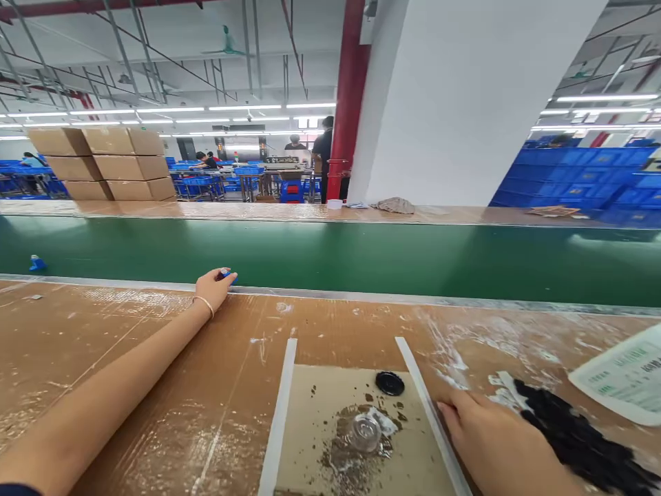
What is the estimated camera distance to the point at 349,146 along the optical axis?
73.22 inches

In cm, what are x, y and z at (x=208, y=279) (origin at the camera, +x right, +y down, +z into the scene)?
(-24.3, 8.3, 40.1)

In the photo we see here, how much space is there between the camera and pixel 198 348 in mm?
317

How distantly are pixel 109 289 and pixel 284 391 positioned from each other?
1.645 feet

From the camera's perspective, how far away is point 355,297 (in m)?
0.496

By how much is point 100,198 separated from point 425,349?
2.447 metres

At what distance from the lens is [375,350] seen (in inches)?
14.17

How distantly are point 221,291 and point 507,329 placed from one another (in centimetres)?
52.8

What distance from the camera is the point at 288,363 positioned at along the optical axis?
1.036 ft

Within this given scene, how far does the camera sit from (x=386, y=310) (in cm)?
45.2

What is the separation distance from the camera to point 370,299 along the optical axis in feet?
1.625

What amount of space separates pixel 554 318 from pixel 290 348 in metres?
0.508

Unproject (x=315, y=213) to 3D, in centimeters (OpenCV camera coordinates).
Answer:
(-8.6, -24.8, 119.9)

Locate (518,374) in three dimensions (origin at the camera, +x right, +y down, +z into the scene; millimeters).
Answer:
(262, 238, 359)

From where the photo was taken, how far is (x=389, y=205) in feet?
4.218

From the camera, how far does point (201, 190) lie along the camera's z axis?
13.559 feet
